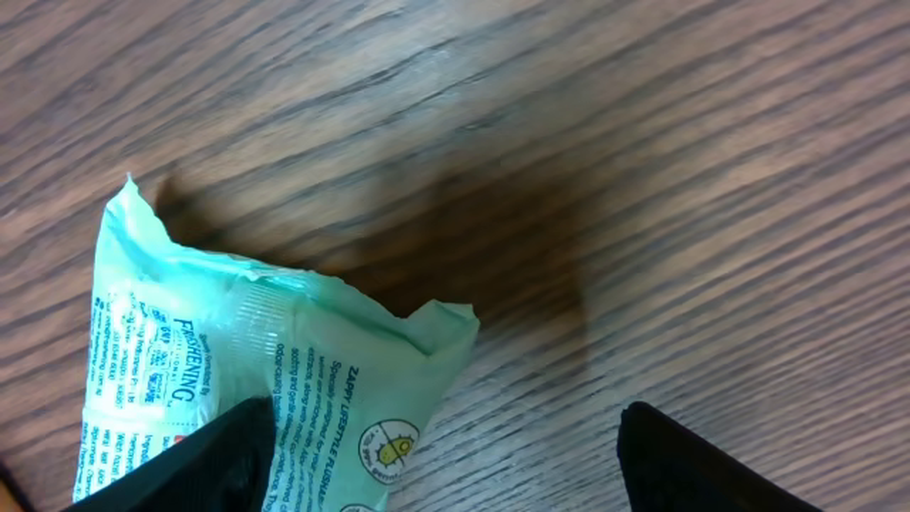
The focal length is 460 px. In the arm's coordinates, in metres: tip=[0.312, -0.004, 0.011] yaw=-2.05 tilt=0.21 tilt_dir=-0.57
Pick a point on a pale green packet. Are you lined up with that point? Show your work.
Pale green packet: at (222, 329)
Spot straight below the gripper: (449, 377)
Error right in the image ≈ -0.045 m
Error up in the image ≈ 0.020 m
Image right, in the arm's axes = (cos(yaw), sin(yaw)) = (cos(-2.05), sin(-2.05)) = (-0.461, -0.887)
Image up, in the arm's axes = (-sin(yaw), cos(yaw)) = (0.887, -0.461)
Move = error right · image right + error up · image up = -0.045 · (-0.461, -0.887) + 0.020 · (0.887, -0.461) = (0.038, 0.031) m
Goal = tip + move = (0.312, -0.004) + (0.038, 0.031) = (0.350, 0.027) m
Length of the move = √(0.038² + 0.031²) = 0.049 m
Lined up (within 0.02 m)? 0.049 ≥ 0.02, so no
